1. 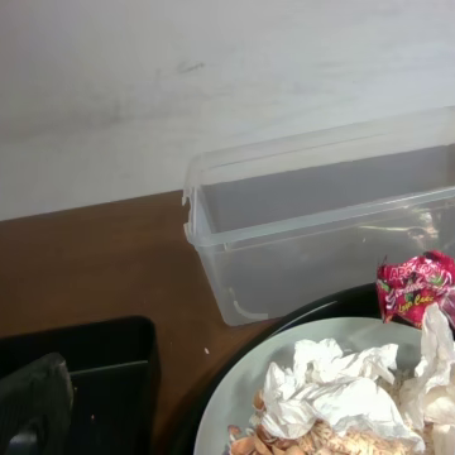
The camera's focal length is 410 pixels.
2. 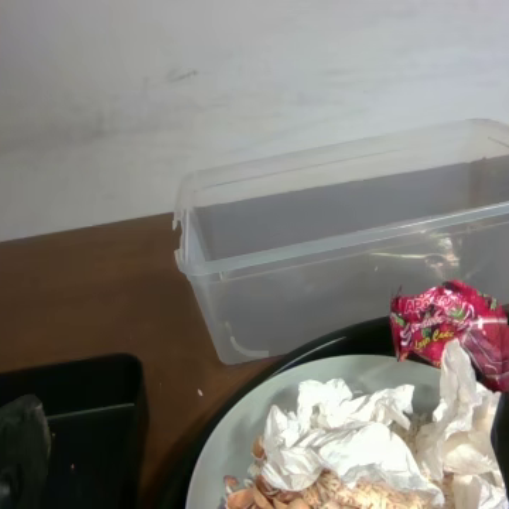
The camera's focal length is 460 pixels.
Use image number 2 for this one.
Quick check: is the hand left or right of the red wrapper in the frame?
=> left
